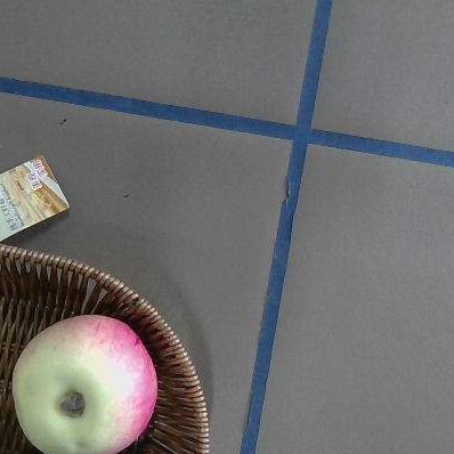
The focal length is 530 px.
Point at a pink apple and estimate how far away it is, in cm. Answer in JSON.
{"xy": [84, 379], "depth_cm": 27.4}
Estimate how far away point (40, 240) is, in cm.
35.1
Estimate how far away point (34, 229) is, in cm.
35.0
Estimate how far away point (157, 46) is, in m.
0.351
